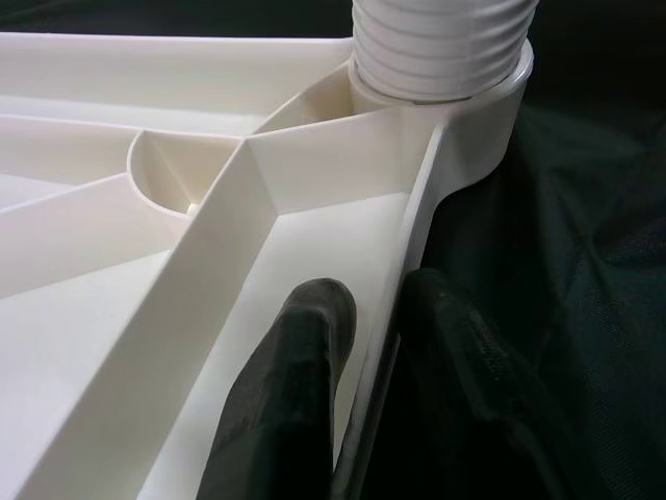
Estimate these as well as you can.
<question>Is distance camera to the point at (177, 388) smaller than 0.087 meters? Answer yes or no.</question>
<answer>no</answer>
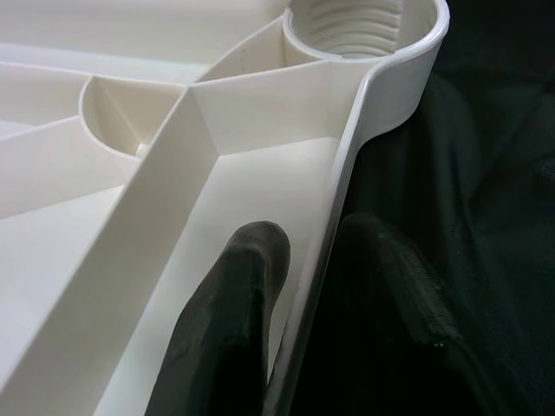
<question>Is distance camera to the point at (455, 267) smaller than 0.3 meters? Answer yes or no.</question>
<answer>yes</answer>
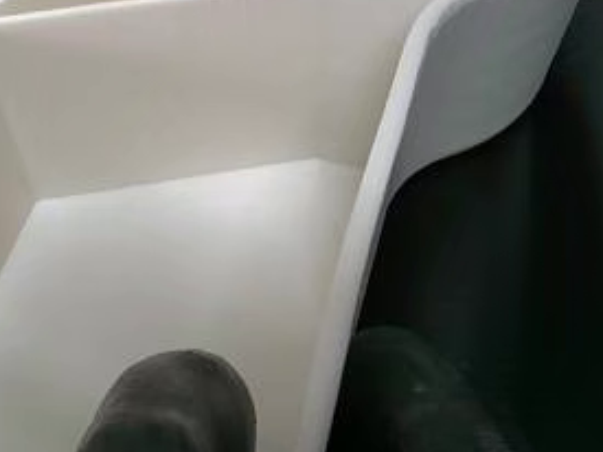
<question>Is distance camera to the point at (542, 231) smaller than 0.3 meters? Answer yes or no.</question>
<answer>yes</answer>
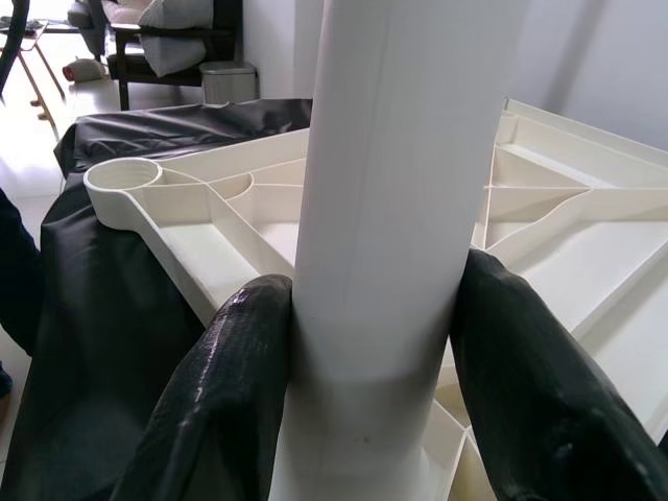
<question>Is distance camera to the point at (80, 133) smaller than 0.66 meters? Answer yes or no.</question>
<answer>yes</answer>
